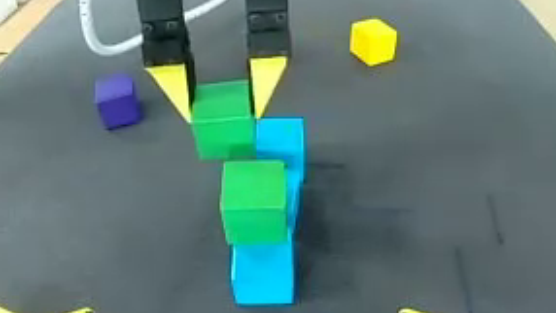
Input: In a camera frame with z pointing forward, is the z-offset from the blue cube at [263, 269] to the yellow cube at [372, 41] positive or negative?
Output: Positive.
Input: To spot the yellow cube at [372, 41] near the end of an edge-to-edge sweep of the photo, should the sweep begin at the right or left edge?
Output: Left.
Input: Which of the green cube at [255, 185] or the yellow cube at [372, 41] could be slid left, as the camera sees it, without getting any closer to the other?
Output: The green cube.
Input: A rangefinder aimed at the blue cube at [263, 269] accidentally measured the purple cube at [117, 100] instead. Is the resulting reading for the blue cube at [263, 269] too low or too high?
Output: Too high.
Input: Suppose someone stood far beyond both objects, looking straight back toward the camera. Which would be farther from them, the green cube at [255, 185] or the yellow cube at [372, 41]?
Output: The green cube.
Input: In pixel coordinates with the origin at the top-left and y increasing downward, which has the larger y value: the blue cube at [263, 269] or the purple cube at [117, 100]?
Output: The blue cube.
